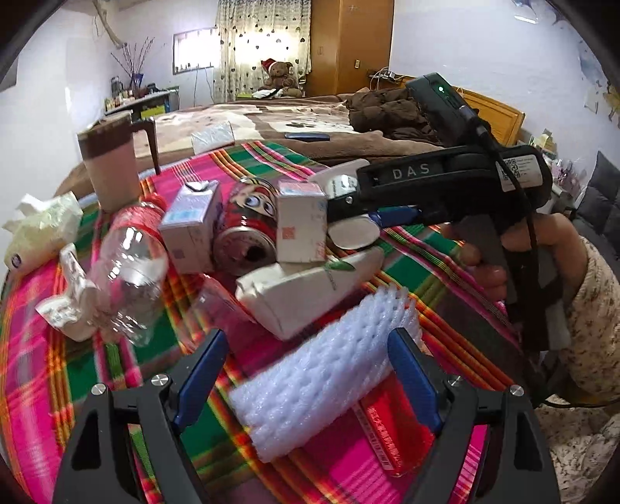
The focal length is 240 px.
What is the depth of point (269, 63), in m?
1.840
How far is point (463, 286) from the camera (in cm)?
19.3
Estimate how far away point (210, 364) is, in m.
0.091
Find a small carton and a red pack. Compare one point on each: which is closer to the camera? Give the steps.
Small carton: pixel (300, 225), depth ≈ 16.2 cm
Red pack: pixel (391, 423), depth ≈ 11.2 cm
Compare the depths: 11.2 < 16.2
Closer to the camera: red pack
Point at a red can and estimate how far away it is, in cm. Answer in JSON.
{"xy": [244, 225], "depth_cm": 16.0}
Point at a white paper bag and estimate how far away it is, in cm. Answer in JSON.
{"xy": [305, 287], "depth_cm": 13.1}
